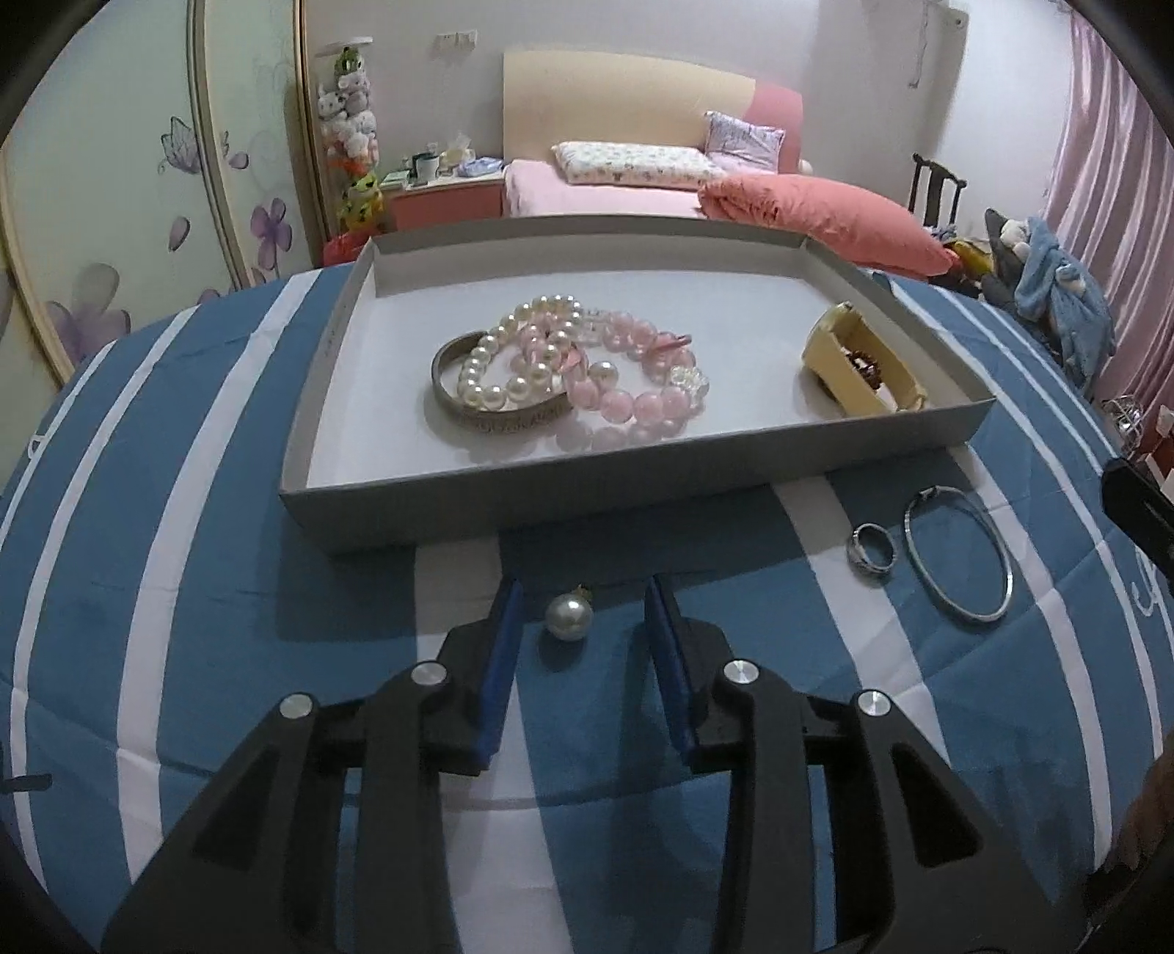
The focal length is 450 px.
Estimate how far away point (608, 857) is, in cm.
8.3
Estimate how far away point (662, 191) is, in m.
1.40
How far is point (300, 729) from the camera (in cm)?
5.7
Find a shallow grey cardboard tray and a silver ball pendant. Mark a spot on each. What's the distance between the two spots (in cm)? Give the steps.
Shallow grey cardboard tray: at (470, 501), depth ≈ 12.5 cm
Silver ball pendant: at (569, 614), depth ≈ 11.7 cm
Offset across the image ≈ 4.1 cm
Depth offset = 12.5 - 11.7 = 0.8 cm
Straight-line distance = sqrt(offset across the image^2 + depth offset^2) = sqrt(4.1^2 + 0.8^2) = 4.2 cm
